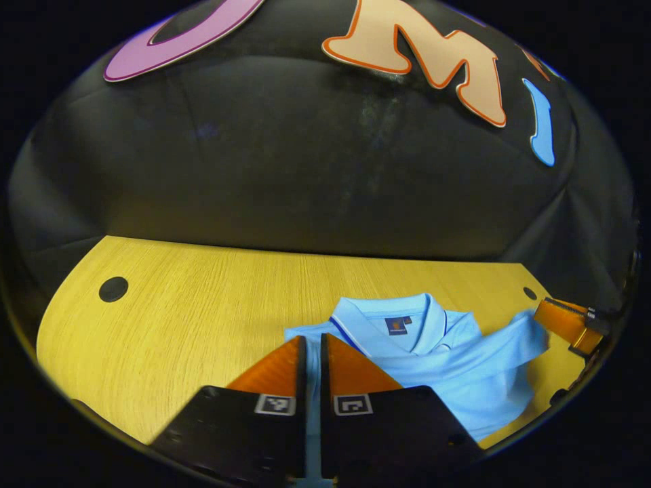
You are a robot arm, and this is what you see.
From the camera, how far is the wooden table at (189,318)? In centimeters, please. No need to be exact. Return JSON.
=> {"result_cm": 19}
Compute the depth of the black booth wall at (291,169) in camera coordinates. In centimeters, please. No need to be exact. Return JSON.
=> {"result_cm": 24}
At what distance from the camera does the shirt at (426,360) appear? In centimeters, please. No need to be exact. Return JSON.
=> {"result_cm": 18}
The spot at pixel (269,156) is how far from the camera? In centimeters, please. No need to be exact. Return JSON.
=> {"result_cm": 23}
Farther one, the spot at pixel (437,198) or the spot at pixel (439,247)? Return JSON.
=> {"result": "spot at pixel (439,247)"}
